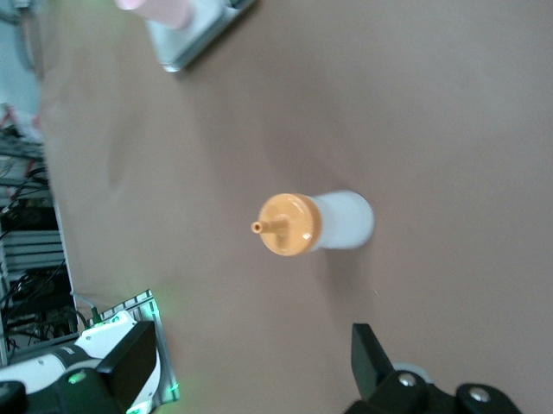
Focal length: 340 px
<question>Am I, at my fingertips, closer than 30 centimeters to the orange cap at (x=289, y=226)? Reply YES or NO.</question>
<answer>YES</answer>
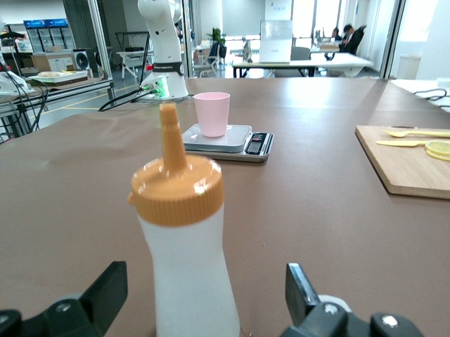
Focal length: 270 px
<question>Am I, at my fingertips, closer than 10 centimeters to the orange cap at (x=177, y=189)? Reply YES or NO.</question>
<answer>YES</answer>
